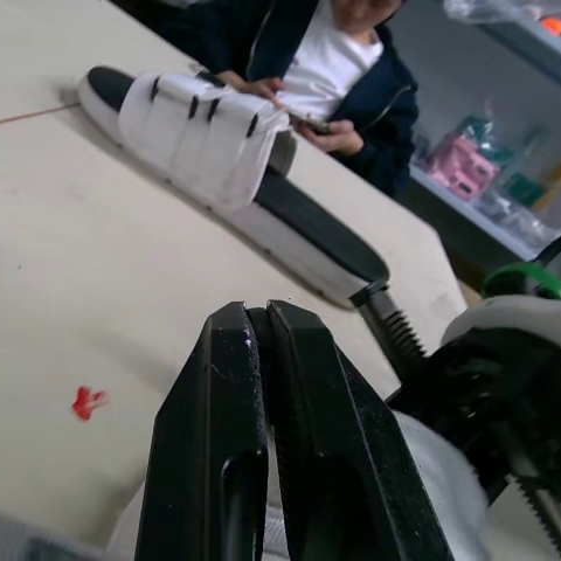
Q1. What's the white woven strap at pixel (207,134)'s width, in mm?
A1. 67 mm

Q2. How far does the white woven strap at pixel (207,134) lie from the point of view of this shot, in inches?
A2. I'd say 11.8 in.

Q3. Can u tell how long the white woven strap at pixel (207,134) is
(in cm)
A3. close to 10.4 cm

